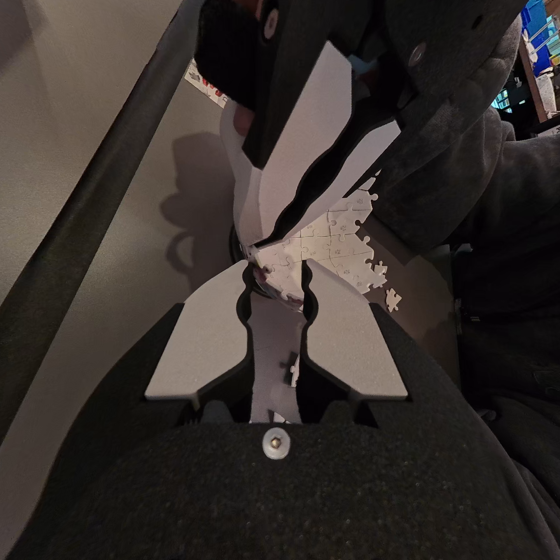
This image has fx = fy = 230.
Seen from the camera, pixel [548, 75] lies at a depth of 160 cm.
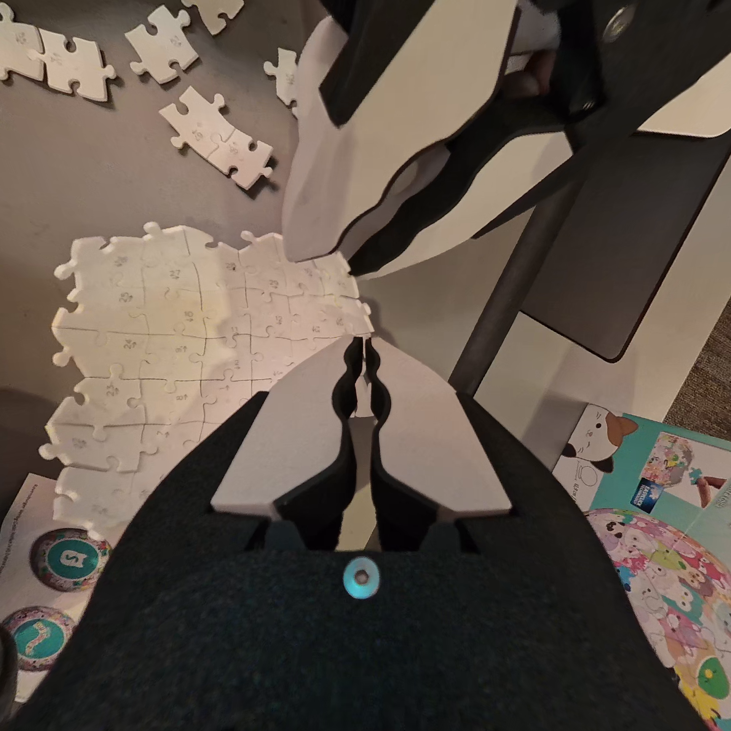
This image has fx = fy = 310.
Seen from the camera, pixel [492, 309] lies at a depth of 21 cm.
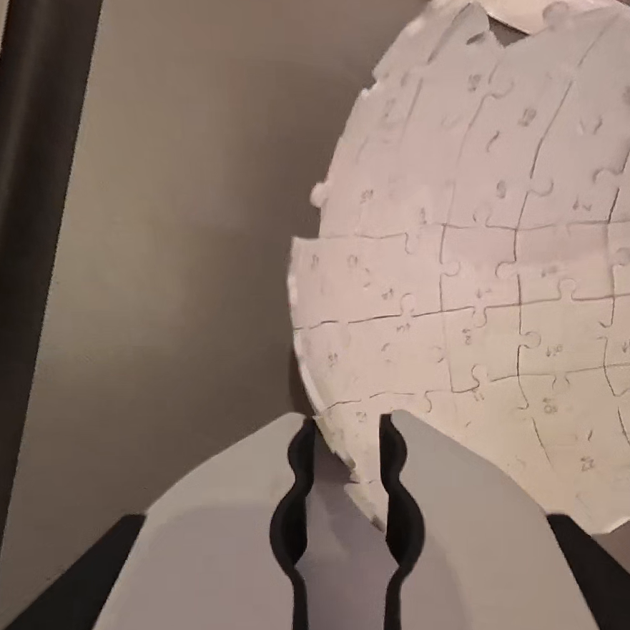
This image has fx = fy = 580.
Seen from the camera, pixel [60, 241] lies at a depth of 19 cm.
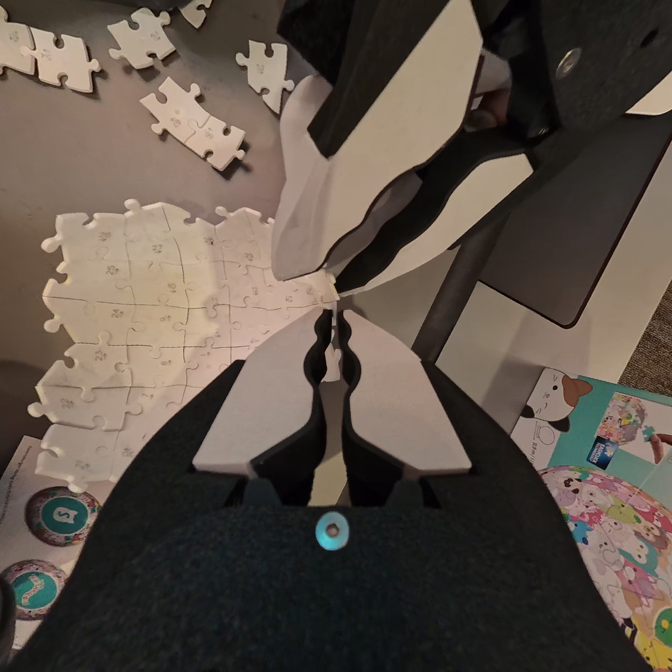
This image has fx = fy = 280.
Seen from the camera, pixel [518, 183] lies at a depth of 11 cm.
